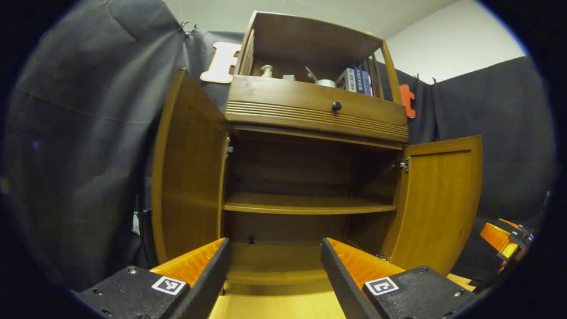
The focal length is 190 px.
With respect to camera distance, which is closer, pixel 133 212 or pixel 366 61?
pixel 133 212

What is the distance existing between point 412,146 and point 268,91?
0.458 metres

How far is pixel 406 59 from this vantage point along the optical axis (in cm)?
141.9

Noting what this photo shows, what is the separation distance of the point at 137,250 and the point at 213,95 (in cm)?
90.0

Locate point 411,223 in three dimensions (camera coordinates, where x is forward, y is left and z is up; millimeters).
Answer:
(425, -377, -214)

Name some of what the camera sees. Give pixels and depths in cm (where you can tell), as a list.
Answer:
- inner shelf (307, 205)
- dark knob (336, 105): 45.5 cm
- wooden shoe cabinet (313, 114): 45.9 cm

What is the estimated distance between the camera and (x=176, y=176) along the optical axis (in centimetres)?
18.5

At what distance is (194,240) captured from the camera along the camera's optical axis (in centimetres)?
23.6

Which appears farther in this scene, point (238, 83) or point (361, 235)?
point (361, 235)

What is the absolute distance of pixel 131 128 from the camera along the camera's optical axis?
503 mm

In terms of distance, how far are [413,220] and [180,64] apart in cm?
126.2

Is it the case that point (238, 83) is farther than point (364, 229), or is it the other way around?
point (364, 229)

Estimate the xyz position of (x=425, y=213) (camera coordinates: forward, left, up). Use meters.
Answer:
(0.380, -0.390, -0.167)

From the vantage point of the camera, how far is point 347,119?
1.554 feet

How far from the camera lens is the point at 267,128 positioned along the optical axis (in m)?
0.447

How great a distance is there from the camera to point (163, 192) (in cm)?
15.4

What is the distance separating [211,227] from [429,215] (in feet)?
1.764

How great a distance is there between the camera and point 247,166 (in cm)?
78.4
